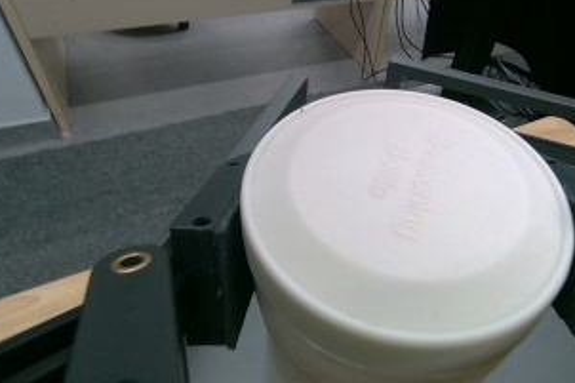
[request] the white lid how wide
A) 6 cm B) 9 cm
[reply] A) 6 cm
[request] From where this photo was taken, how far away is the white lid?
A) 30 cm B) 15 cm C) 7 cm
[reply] C) 7 cm
